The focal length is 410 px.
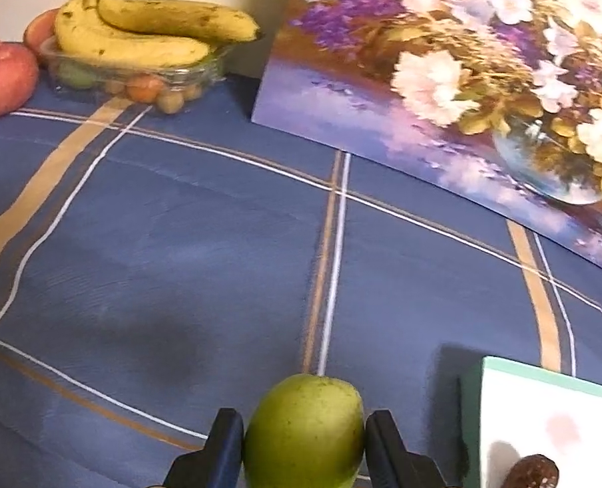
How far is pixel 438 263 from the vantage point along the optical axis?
330 millimetres

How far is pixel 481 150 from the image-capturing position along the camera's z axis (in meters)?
0.382

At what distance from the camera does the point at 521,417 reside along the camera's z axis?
25.5 cm

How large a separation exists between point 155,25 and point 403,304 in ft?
1.116

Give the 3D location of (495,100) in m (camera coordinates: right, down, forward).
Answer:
(0.186, -0.146, 0.351)

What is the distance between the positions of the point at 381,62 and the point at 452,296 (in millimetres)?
218

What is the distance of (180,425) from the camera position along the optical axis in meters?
0.194

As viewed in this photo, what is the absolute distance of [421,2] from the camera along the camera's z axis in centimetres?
30.9

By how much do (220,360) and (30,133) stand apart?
0.278m

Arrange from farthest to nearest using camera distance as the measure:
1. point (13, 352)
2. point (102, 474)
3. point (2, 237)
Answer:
point (2, 237) > point (13, 352) > point (102, 474)

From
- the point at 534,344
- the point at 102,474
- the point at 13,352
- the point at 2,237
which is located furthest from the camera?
the point at 534,344

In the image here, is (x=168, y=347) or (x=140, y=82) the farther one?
(x=140, y=82)

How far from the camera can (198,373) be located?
8.51 inches

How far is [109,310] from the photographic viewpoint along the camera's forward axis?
8.80 inches

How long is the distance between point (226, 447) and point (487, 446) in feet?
0.732

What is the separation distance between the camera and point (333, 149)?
1.306 ft

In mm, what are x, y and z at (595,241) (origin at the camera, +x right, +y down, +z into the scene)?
(366, -19, 417)

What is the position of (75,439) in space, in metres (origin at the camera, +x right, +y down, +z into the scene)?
(-0.118, 0.097, 0.171)

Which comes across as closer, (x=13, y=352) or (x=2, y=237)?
(x=13, y=352)

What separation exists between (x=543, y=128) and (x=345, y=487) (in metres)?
0.398

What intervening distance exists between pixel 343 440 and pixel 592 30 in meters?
0.430

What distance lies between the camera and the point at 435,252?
1.111 ft

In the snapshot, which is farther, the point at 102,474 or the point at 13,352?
the point at 13,352
